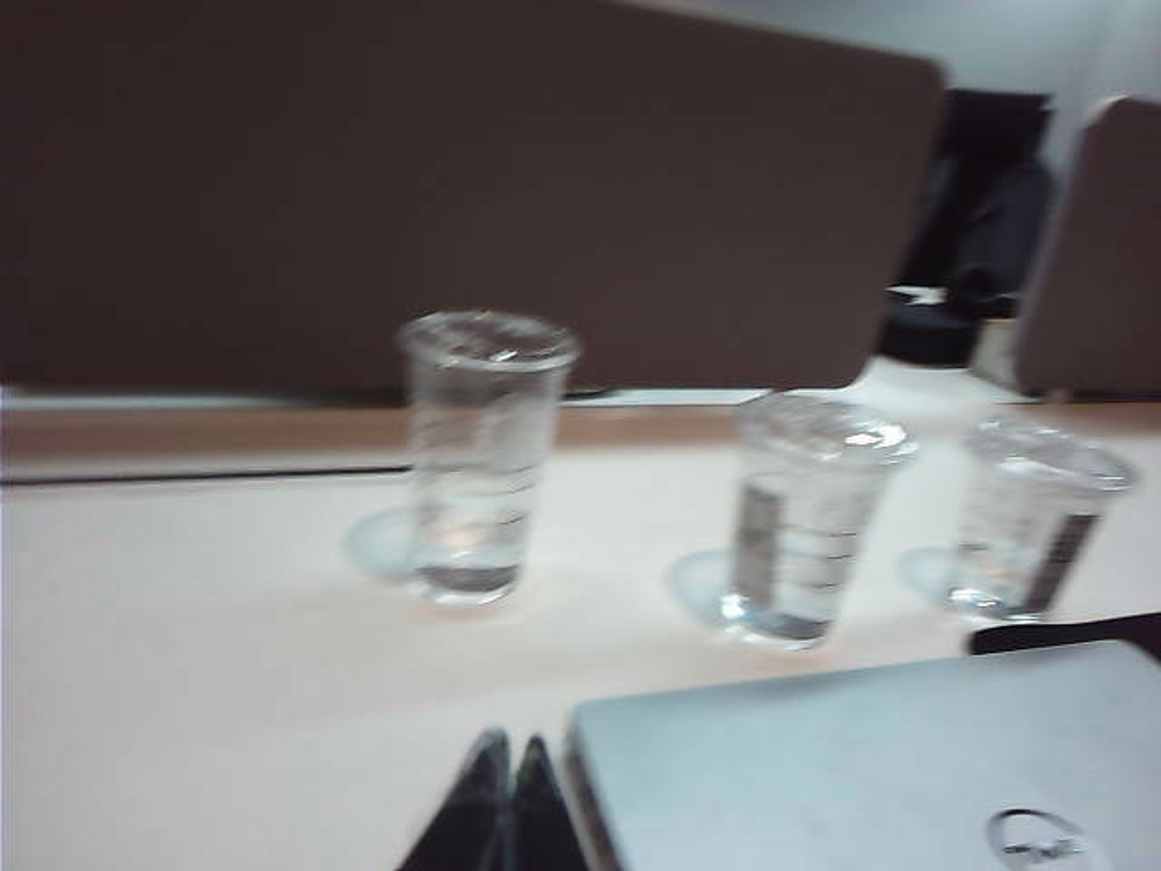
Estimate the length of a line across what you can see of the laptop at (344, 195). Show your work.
Actual span ≈ 74.4 cm
Endpoints: (15, 195), (913, 195)
Span in pixels = 913 - 15 = 898 px
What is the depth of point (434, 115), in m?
0.63
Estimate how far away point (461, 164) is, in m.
0.65
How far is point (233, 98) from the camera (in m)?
0.58
